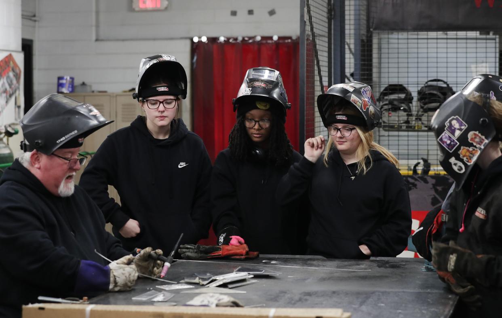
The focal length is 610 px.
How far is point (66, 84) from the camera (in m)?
7.855
